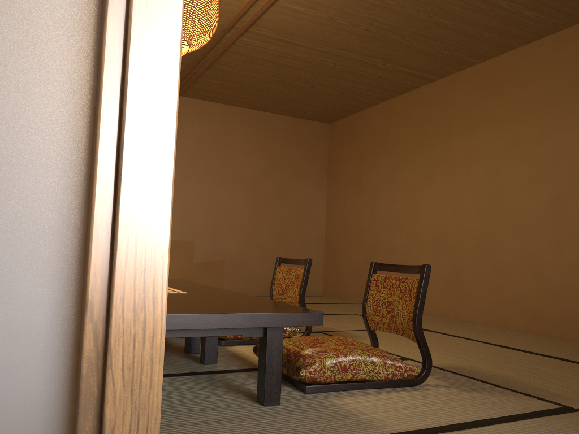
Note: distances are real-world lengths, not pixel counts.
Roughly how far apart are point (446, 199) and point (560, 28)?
179 centimetres

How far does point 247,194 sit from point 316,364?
4.80 m

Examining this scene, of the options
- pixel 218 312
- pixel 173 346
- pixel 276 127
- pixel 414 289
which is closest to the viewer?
pixel 218 312

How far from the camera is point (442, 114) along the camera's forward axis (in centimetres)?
527

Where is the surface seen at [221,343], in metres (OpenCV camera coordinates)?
(-0.41, 0.70, 3.00)

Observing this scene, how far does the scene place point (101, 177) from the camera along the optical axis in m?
0.23

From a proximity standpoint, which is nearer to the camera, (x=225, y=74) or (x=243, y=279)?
(x=225, y=74)

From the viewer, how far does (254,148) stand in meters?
6.75

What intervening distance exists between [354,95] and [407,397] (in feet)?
15.0

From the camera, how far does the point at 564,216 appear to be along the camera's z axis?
3.99 metres

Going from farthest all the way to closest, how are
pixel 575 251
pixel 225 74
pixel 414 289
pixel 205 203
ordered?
pixel 205 203 > pixel 225 74 > pixel 575 251 > pixel 414 289

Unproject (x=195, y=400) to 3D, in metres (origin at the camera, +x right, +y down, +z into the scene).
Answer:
(-0.35, 0.65, 1.88)

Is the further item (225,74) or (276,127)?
(276,127)

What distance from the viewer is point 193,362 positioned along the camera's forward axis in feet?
8.29

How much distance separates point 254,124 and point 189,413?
5428 mm

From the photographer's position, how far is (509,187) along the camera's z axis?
14.7 ft

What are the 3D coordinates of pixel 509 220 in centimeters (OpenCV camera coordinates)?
(195, -6, 444)

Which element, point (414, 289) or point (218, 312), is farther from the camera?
point (414, 289)

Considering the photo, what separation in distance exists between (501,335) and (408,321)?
207 centimetres

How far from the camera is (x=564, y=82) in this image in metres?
4.06

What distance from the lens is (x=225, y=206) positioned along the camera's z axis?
257 inches

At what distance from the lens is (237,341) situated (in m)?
3.04

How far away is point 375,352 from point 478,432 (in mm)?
614
